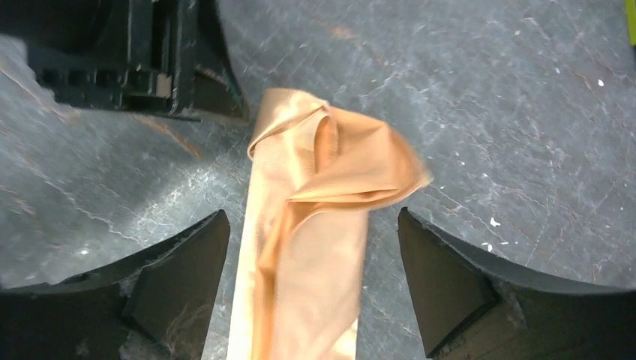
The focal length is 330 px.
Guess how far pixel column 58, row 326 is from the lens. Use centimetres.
5.3cm
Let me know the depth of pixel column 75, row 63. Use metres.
0.144m
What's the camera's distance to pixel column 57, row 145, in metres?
0.246m
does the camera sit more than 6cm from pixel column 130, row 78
yep
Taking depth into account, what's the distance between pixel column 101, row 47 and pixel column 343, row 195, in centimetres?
15.4cm
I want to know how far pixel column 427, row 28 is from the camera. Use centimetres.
31.3cm
